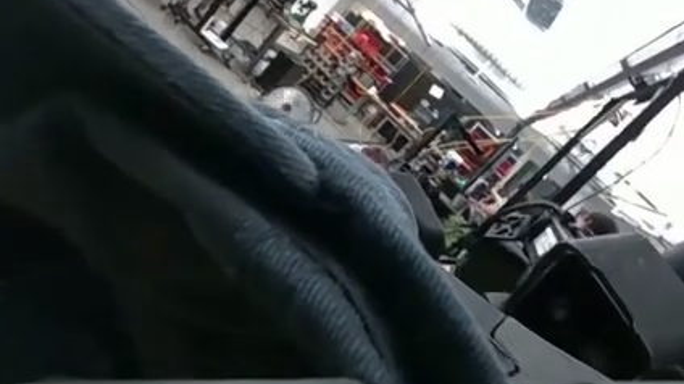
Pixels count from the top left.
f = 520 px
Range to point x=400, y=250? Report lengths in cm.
The range from the camera to point x=400, y=250 is 7 centimeters.
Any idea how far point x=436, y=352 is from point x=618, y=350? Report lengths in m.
A straight line from point x=436, y=352 to point x=618, y=350 would be 0.12 meters long.
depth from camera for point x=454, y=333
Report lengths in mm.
Along the camera's viewing axis, point x=454, y=333 is 68 millimeters out.
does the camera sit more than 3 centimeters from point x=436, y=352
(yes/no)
Yes.
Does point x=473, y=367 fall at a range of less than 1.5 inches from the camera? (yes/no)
No.
